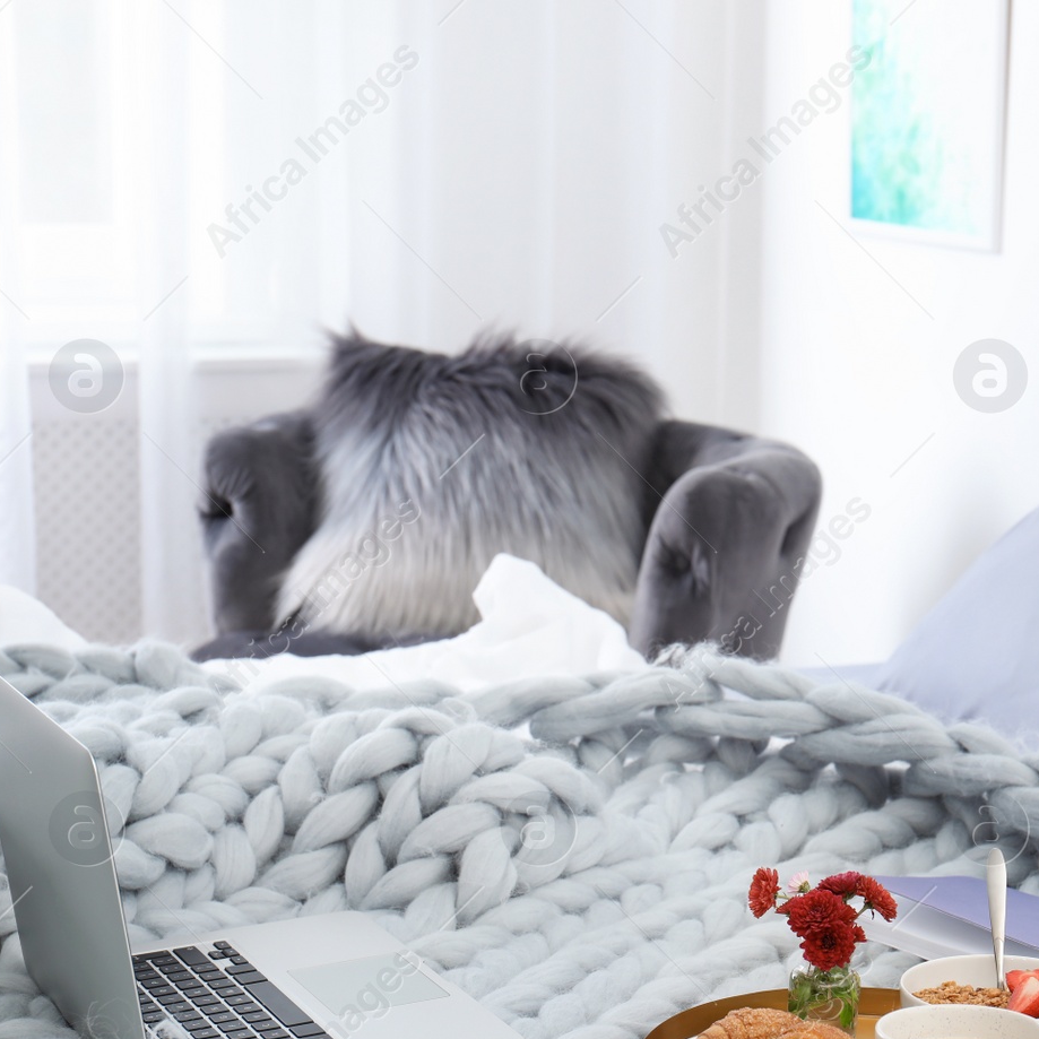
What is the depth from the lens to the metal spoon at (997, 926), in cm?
93.1
